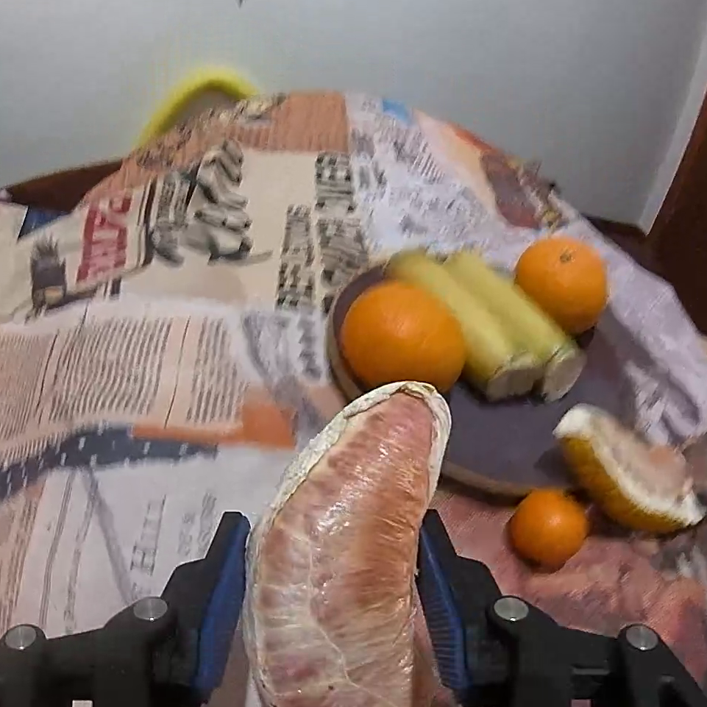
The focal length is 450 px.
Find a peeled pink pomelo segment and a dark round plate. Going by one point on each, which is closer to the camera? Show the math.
Peeled pink pomelo segment: at (338, 663), depth ~ 8.8 cm
Dark round plate: at (501, 450), depth ~ 21.8 cm
Comparison: 8.8 < 21.8
Closer: peeled pink pomelo segment
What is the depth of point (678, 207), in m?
1.587
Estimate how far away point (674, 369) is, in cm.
30.0
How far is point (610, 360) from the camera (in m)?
0.261
